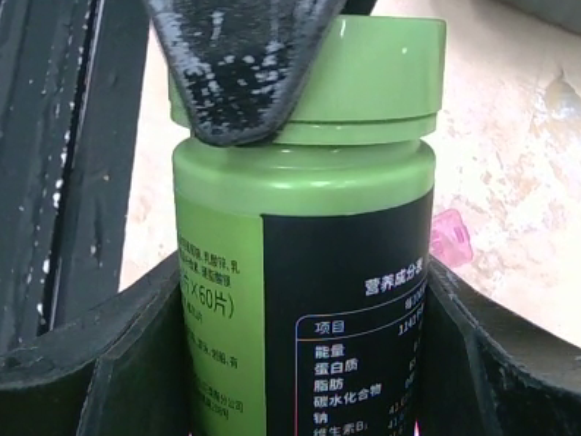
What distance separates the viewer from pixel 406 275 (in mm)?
97

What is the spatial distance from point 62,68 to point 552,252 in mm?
322

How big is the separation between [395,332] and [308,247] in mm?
25

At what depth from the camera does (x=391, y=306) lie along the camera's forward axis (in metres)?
0.096

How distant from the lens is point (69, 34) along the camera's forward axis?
376 mm

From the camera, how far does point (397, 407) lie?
106mm

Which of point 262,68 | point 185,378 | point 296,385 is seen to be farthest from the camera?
point 185,378

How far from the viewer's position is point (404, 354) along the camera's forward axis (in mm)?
103

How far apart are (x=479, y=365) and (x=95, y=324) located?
0.060 meters

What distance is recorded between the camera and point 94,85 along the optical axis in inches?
14.59

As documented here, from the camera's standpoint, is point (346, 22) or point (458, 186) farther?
point (458, 186)

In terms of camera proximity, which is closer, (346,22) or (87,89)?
(346,22)

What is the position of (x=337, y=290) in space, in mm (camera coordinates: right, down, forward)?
(7, 11, 89)

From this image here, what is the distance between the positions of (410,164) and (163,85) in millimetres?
304

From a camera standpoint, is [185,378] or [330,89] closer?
[330,89]

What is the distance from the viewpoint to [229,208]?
8.6cm

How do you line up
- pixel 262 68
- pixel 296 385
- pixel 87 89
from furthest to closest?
pixel 87 89, pixel 296 385, pixel 262 68

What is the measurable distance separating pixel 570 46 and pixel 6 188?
0.364 m

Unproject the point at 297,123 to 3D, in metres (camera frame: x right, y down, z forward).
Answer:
(0.001, -0.013, 0.080)

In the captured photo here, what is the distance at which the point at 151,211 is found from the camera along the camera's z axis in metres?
0.341

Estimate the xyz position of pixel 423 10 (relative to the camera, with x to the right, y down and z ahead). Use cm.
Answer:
(8.9, -13.8, 37.4)

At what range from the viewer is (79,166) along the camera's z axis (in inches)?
13.98
